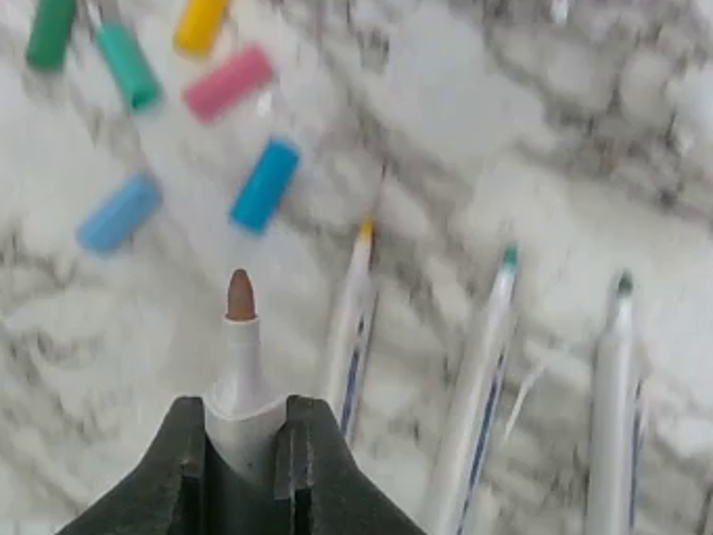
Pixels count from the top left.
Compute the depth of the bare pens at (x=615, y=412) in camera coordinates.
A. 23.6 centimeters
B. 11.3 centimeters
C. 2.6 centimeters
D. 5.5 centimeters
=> A
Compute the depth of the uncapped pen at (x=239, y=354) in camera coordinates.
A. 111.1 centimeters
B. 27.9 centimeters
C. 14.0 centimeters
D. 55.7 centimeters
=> C
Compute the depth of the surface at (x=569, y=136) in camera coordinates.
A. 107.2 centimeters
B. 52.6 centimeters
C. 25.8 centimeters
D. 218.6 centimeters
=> C
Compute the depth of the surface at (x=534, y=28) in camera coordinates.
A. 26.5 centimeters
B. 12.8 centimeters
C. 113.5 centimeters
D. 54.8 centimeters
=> A
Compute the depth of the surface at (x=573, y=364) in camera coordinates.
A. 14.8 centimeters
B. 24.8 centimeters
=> B
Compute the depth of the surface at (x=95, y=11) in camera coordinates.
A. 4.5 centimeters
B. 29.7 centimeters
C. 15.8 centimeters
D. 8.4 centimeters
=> B
